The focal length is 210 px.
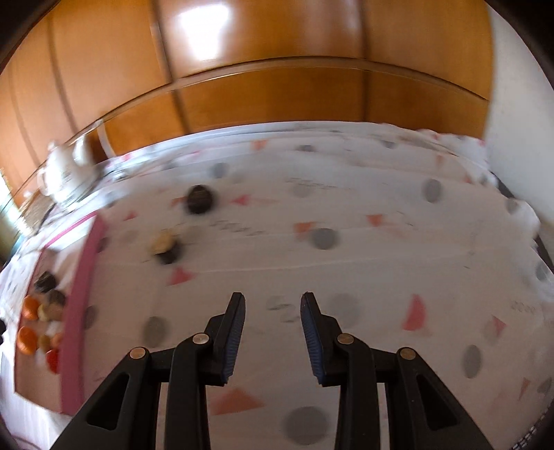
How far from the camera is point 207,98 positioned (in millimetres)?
352

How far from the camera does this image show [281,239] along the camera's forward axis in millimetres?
219

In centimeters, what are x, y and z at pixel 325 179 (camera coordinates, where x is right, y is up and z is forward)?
(7.3, 8.5, 27.9)

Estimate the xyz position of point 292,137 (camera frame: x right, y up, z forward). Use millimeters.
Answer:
(31, 164, 306)

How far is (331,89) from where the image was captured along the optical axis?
0.326m

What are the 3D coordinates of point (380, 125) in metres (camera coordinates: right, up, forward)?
(0.223, 0.241, 0.352)

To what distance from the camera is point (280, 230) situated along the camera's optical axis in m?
0.227

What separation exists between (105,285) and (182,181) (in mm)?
202

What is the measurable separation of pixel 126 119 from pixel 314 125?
0.448 m

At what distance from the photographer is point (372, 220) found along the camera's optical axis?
0.222 m

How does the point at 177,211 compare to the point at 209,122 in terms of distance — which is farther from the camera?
the point at 209,122

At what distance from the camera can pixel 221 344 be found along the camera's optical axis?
0.240 feet

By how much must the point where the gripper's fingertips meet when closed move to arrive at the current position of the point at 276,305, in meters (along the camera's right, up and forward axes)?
(0.002, -0.016, 0.042)

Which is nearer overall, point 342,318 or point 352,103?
point 342,318

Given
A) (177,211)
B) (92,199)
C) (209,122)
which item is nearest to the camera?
(177,211)

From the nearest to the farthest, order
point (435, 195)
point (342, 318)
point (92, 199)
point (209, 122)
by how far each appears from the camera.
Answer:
point (342, 318), point (435, 195), point (92, 199), point (209, 122)

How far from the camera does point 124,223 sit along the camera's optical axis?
0.270 metres

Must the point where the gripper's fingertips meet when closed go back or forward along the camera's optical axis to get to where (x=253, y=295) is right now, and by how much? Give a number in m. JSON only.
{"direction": "forward", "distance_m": 0.050}

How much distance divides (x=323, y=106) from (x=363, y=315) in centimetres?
38.9

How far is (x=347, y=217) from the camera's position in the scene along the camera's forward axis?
23.0 cm

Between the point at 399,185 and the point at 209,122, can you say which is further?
the point at 209,122

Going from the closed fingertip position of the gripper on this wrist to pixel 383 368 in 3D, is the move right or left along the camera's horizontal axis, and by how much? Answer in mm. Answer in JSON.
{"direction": "right", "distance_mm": 40}

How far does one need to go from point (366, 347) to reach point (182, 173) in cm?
34.8

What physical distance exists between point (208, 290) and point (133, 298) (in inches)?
3.49

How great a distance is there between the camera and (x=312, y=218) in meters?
0.235

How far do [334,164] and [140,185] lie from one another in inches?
12.65

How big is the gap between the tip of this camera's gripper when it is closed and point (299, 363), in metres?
0.055
